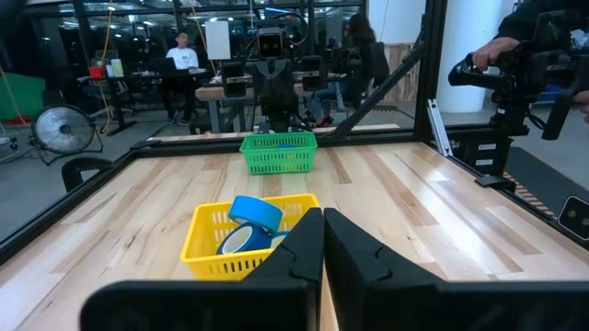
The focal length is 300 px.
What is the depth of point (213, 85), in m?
1.973
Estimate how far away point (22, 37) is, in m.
4.220
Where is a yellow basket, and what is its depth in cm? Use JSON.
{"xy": [227, 267], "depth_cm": 28.9}
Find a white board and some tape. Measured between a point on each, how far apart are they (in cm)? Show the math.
White board: at (215, 28), depth ~ 204.1 cm
Tape: at (252, 211), depth ~ 32.9 cm
Offset across the image ~ 113.4 cm
Depth offset = 204.1 - 32.9 = 171.2 cm
Total distance = sqrt(offset across the image**2 + depth offset**2) = sqrt(113.4**2 + 171.2**2) = 205.4 cm
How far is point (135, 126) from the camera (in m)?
4.300
